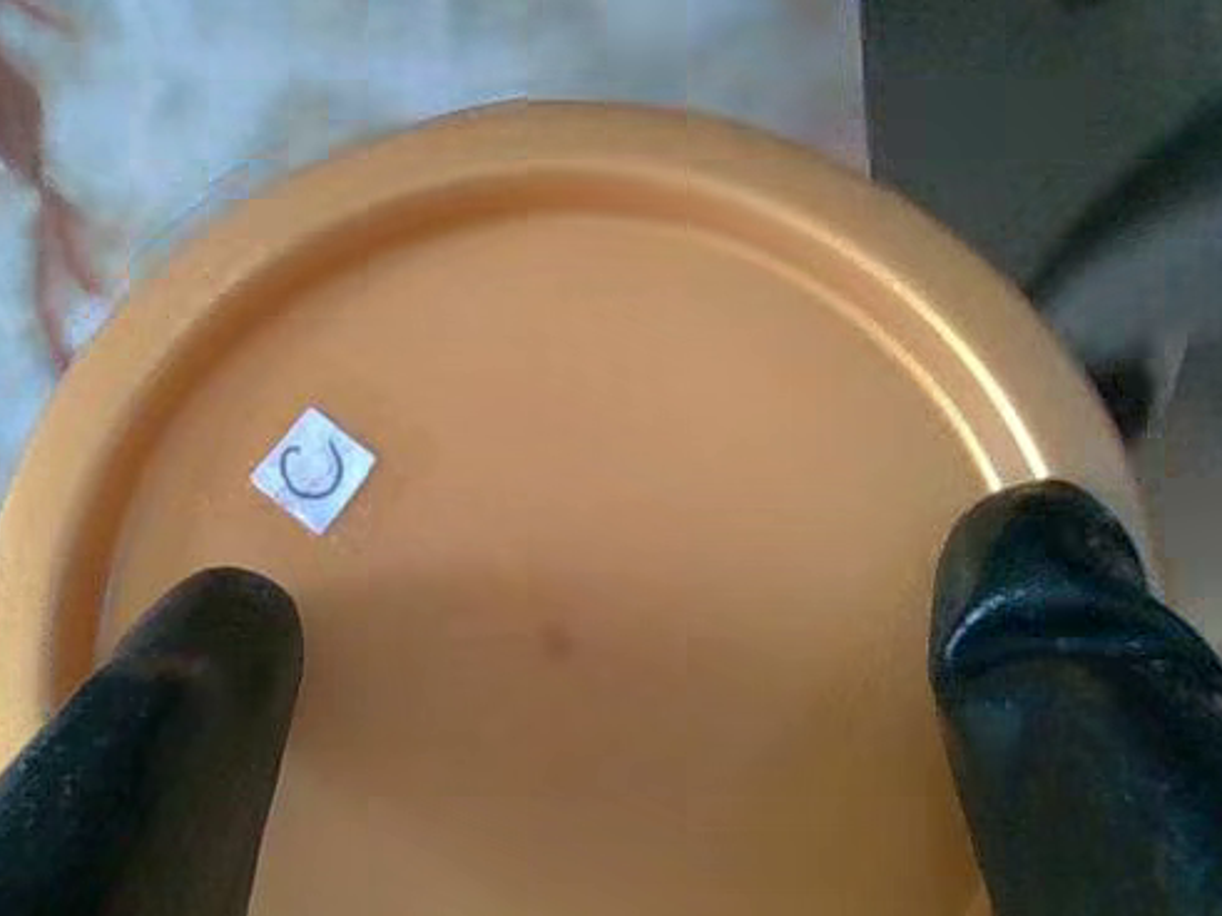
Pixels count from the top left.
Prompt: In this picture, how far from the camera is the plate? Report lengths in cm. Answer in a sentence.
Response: From the viewpoint of this photo, the plate is 11.4 centimeters away.

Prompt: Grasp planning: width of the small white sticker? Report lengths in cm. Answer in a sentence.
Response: The real-world width of the small white sticker is close to 1.1 centimeters.

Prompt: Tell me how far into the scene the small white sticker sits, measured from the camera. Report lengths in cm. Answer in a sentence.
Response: The range from the camera to the small white sticker is 11.2 centimeters.

